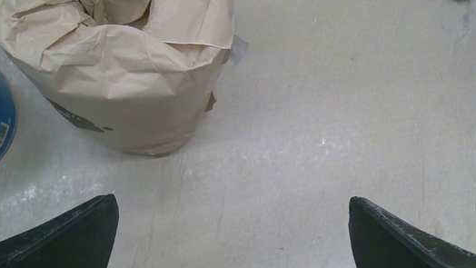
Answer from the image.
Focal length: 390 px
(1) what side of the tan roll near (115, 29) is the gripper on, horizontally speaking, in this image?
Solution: Right.
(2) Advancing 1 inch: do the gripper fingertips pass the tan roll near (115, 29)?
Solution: Nope.
